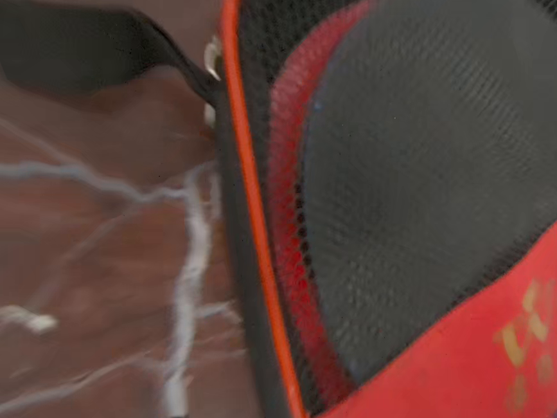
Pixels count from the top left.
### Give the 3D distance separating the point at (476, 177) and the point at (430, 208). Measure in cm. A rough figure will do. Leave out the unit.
2

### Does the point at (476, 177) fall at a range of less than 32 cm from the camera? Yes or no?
Yes

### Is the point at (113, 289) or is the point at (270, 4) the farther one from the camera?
point at (113, 289)

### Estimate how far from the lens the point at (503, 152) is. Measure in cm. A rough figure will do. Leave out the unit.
14

